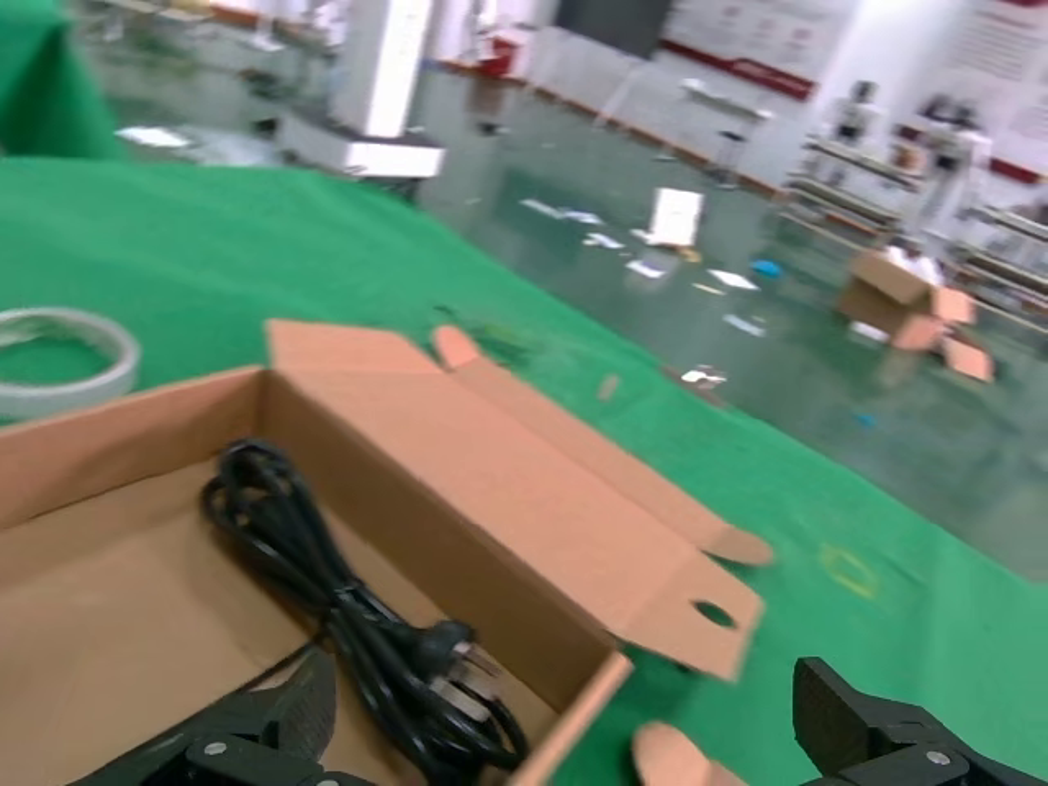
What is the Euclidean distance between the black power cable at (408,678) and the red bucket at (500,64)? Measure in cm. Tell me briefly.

Around 751.8 cm.

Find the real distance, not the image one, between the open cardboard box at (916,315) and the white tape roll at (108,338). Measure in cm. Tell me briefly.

The distance is about 406.6 cm.

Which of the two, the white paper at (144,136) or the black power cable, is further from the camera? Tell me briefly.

The white paper lies farther out.

